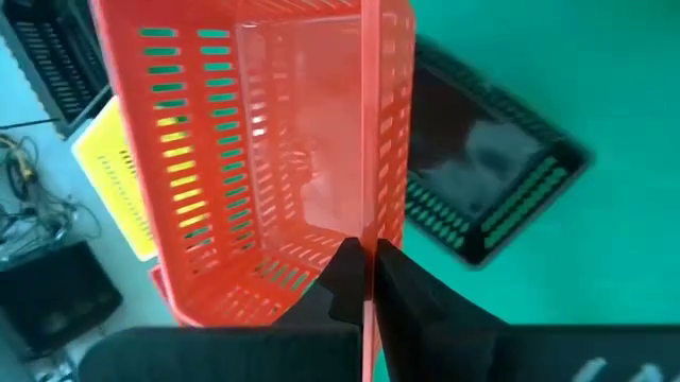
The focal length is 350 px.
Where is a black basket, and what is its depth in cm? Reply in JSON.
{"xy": [473, 231], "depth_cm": 27.2}
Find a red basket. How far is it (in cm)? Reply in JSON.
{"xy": [262, 83], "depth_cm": 18.2}
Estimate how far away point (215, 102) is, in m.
0.172
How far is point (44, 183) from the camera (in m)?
2.020
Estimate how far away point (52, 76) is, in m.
0.396
